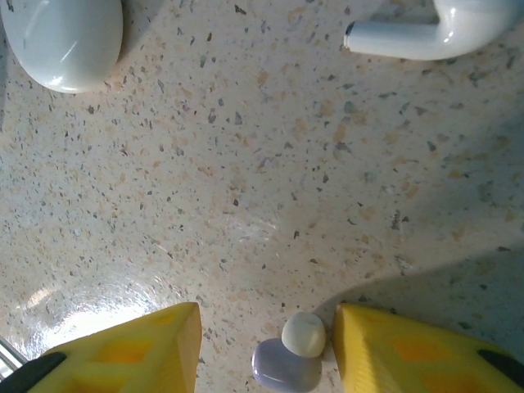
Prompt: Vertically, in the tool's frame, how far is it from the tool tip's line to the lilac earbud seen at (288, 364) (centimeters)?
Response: down: 1.0 cm

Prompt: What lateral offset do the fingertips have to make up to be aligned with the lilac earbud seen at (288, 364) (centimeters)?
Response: right: 0.6 cm

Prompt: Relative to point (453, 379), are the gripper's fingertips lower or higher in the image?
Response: higher

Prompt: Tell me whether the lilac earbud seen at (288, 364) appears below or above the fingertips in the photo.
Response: below

